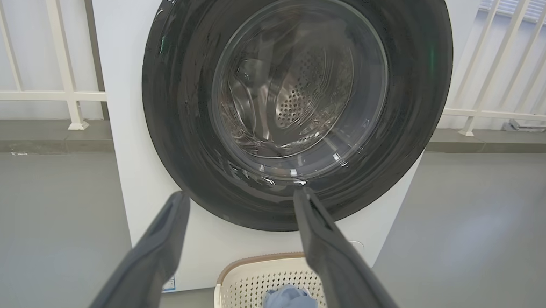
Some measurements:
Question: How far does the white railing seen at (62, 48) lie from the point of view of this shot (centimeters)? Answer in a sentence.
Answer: The white railing seen at (62, 48) sits 94.5 centimeters from the camera.

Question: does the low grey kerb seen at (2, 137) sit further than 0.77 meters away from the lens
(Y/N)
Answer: Y

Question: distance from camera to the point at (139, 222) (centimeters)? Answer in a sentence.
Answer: Along the camera's viewing axis, the point at (139, 222) is 45.5 centimeters out.

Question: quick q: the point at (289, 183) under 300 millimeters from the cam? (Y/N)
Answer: N

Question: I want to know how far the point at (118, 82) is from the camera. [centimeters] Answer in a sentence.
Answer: The point at (118, 82) is at a depth of 34.3 centimeters.

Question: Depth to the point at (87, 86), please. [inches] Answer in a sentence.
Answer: Looking through the camera, the point at (87, 86) is about 42.5 inches away.

